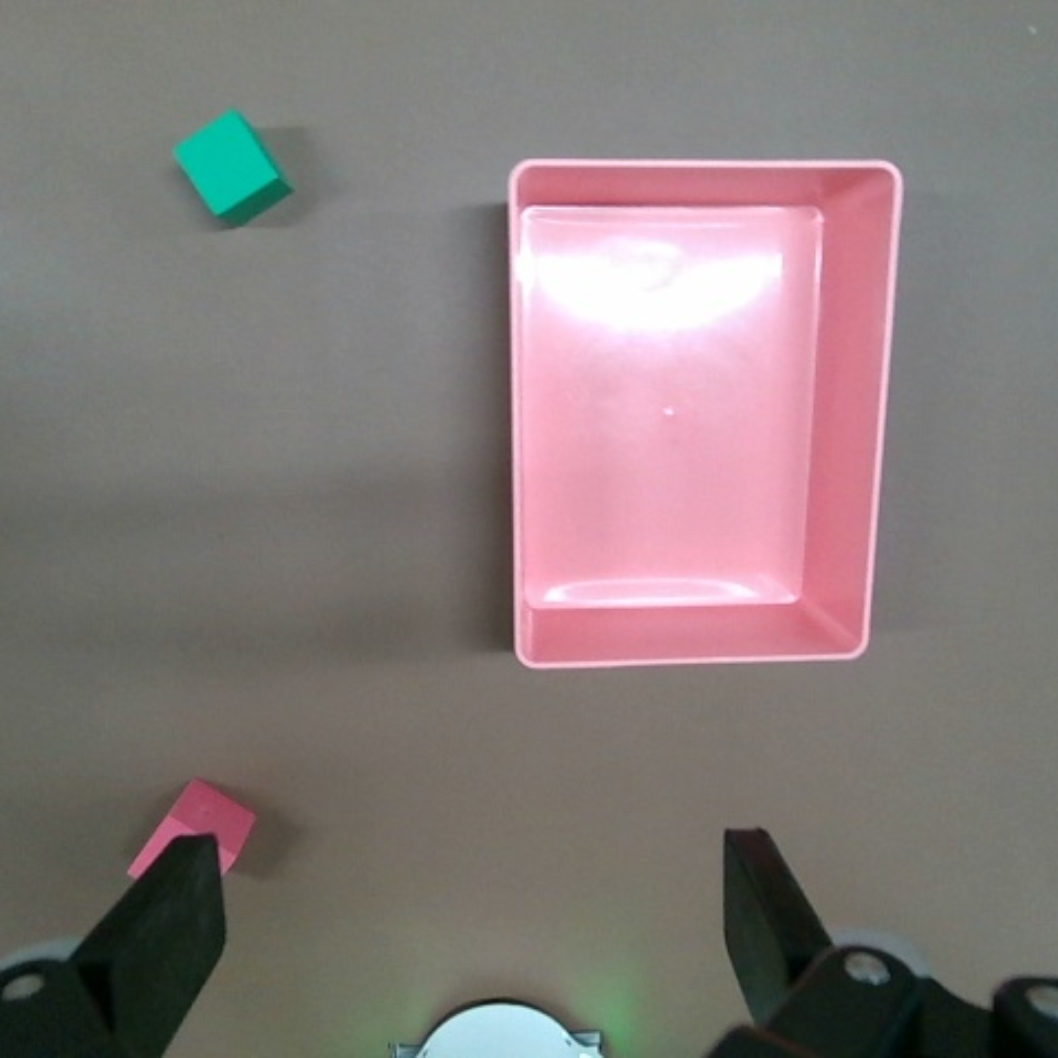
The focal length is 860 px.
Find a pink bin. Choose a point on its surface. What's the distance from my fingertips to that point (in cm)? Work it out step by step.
Where the fingertips would meet: at (473, 843), depth ≈ 16.4 cm
Pink bin: at (878, 397), depth ≈ 55.4 cm
Forward = object depth - fingertip depth = 55.4 - 16.4 = 39.0 cm
Right of the fingertips ≈ 23.8 cm
Down from the fingertips ≈ -14.8 cm
Distance = sqrt(forward^2 + right^2 + down^2) = sqrt(39.0^2 + 23.8^2 + (-14.8)^2) = 48.0 cm
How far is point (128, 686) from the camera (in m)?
0.67
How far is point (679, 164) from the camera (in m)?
0.52
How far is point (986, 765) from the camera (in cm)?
71.6
